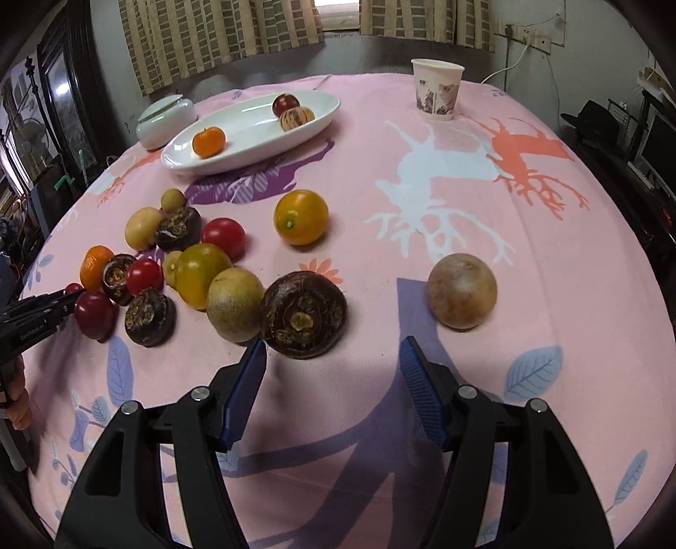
[INFO] d(the plate near (254,134), the tan fruit near (235,290)): 28.7 cm
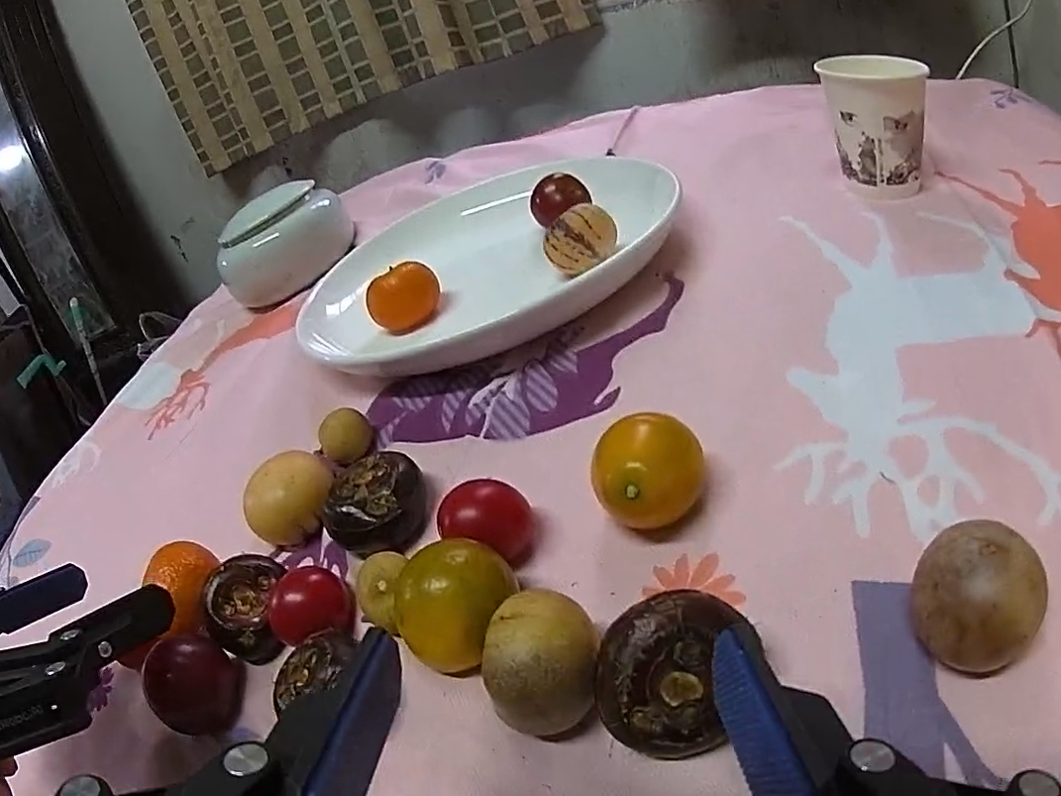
[INFO] d(the dark brown fruit near (654,665), the tan fruit near (538,660)): 2.8 cm
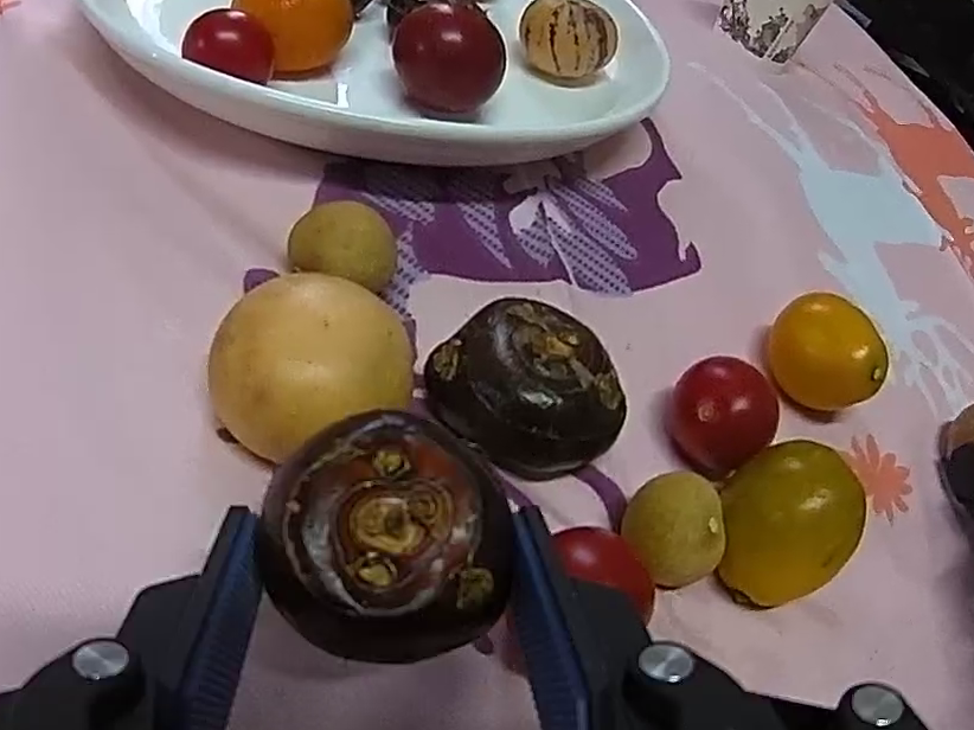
[INFO] d(the dark fruit near (383,539), the tan round fruit near (311,352)): 5.7 cm
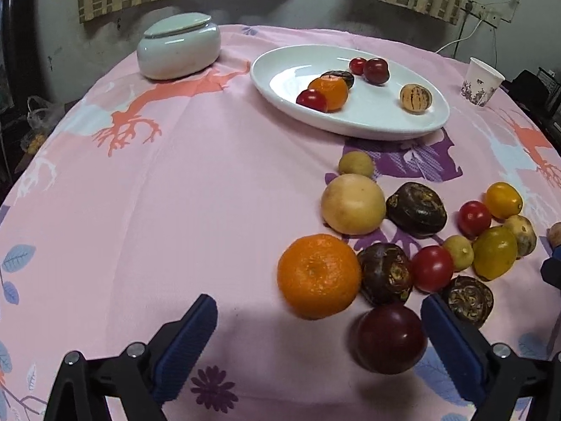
[INFO] d(the white plate near (373,112), the fruit near (319,270)): 23.1 cm
